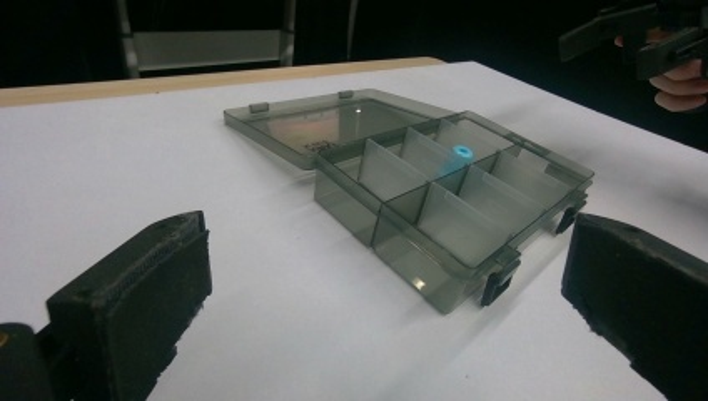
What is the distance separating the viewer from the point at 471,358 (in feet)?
0.627

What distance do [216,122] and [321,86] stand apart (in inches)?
6.76

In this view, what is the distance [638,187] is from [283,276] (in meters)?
0.403

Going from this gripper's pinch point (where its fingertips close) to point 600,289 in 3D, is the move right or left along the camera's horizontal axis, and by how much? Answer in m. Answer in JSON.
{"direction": "right", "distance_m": 0.043}

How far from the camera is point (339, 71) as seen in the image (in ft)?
1.881

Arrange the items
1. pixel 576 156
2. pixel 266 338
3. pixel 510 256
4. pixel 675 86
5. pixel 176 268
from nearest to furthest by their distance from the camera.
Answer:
1. pixel 176 268
2. pixel 266 338
3. pixel 510 256
4. pixel 675 86
5. pixel 576 156

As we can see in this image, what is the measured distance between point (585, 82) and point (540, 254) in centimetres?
75.9

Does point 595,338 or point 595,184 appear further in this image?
point 595,184

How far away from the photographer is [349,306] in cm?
20.4

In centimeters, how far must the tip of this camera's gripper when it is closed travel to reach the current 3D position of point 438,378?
10.9

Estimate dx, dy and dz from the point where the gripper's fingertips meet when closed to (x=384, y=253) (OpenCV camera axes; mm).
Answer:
(10, 26, 117)

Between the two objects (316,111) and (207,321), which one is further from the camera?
(316,111)

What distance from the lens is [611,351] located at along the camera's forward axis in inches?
8.31

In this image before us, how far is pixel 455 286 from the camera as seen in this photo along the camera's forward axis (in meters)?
0.195

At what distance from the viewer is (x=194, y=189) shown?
0.260m

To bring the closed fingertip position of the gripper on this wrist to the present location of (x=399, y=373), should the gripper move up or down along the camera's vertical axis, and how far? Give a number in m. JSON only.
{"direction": "down", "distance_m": 0.077}

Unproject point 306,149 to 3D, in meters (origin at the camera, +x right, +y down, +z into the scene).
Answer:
(-0.042, -0.045, 0.317)

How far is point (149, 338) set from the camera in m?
0.065

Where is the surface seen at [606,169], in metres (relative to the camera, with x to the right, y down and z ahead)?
(0.293, -0.036, 0.417)

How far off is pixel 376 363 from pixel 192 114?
0.289m

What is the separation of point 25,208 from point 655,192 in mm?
557

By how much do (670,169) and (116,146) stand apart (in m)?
0.609

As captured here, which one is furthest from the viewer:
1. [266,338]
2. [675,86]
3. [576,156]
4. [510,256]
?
[576,156]

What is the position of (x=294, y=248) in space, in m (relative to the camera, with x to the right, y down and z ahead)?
(-0.038, 0.030, 0.232)

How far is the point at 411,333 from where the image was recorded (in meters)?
0.197

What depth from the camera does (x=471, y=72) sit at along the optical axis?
0.645 metres

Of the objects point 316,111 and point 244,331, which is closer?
point 244,331
